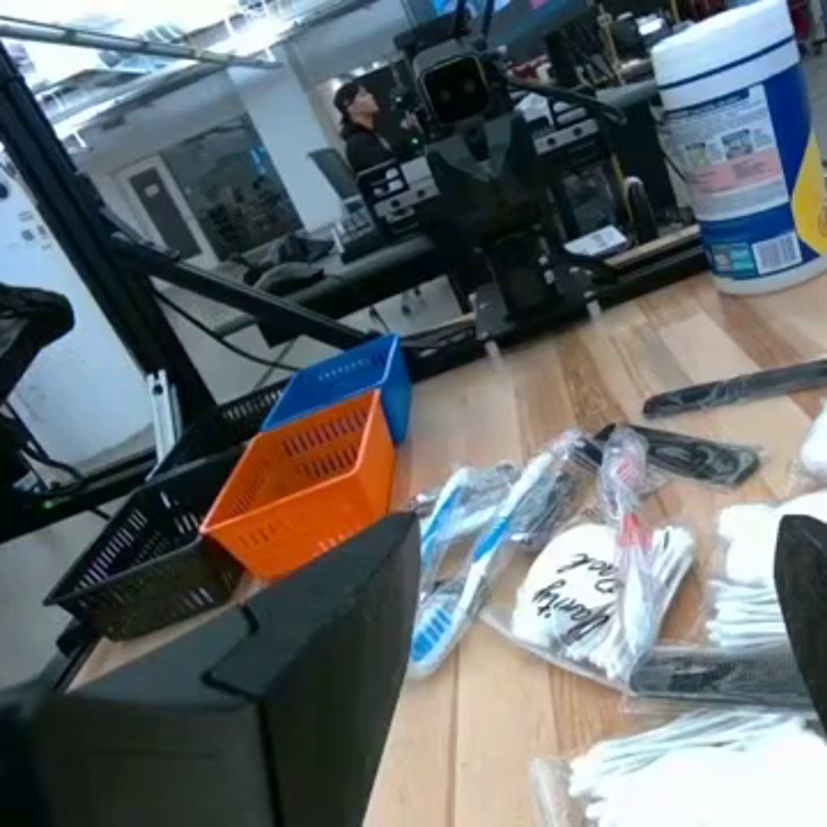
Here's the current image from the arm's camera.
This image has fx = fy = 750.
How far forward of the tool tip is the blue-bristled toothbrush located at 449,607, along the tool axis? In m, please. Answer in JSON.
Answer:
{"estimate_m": 0.223}
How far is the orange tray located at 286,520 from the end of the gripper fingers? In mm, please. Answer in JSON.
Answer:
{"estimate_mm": 394}
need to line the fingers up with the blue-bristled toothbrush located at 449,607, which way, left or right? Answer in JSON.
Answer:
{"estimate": "left"}
